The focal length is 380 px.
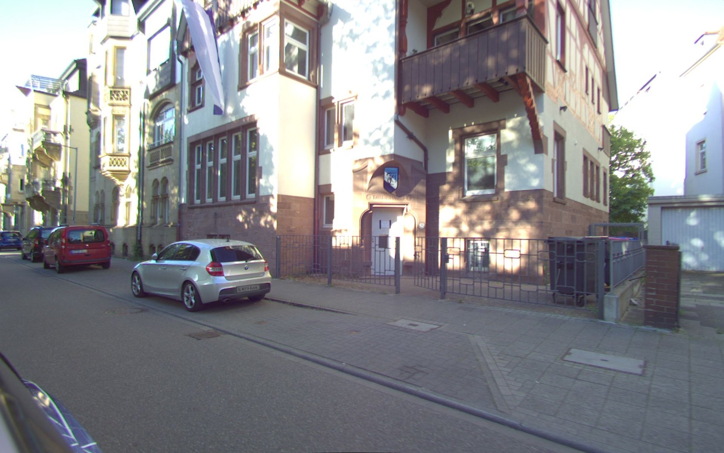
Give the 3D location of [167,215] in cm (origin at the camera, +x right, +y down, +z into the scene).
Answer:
(-841, -41, 1681)

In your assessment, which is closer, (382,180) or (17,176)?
(382,180)

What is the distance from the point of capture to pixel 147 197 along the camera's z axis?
727 inches

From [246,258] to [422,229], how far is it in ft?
18.9

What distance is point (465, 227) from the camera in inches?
444

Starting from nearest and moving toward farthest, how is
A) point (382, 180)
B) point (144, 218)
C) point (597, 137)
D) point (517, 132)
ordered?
1. point (517, 132)
2. point (382, 180)
3. point (597, 137)
4. point (144, 218)

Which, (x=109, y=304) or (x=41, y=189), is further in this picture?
(x=41, y=189)

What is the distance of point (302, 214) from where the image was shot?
494 inches

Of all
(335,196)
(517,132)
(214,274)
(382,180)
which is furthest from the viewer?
(335,196)

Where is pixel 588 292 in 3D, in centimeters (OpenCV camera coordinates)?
(432, 122, 701)

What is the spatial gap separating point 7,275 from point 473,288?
54.9 ft

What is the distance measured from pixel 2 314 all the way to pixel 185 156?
392 inches

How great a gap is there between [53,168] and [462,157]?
34.4 metres

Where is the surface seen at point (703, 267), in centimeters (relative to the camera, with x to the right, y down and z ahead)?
(1159, 138, 1258)

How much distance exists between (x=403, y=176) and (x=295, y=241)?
3784 mm

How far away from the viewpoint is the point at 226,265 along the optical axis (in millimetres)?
7392

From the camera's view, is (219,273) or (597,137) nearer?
(219,273)

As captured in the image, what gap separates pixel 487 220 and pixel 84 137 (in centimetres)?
3224

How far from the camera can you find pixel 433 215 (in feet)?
39.4

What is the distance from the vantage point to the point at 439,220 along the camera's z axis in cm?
1186

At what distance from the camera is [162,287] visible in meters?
8.25

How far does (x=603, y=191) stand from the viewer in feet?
56.2

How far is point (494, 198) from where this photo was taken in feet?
35.1
